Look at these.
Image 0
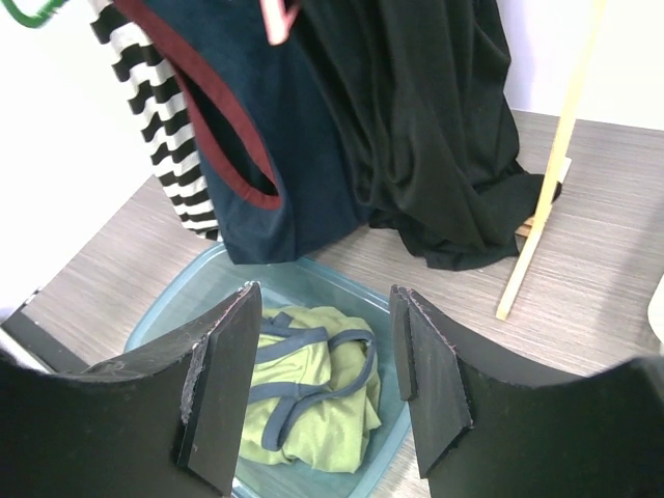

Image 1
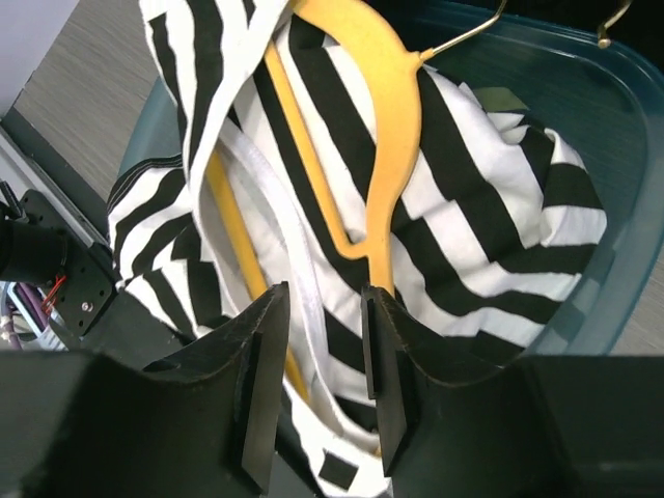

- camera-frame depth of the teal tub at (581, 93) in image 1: 23.2 centimeters
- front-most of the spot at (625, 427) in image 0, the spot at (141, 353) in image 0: the spot at (625, 427) in image 0
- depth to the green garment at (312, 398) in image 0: 42.9 centimeters
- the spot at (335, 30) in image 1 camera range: 19.5 centimeters
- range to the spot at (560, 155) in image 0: 41.5 centimeters
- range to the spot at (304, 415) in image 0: 42.6 centimeters
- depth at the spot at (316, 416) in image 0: 42.4 centimeters
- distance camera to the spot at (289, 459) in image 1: 33.2 centimeters
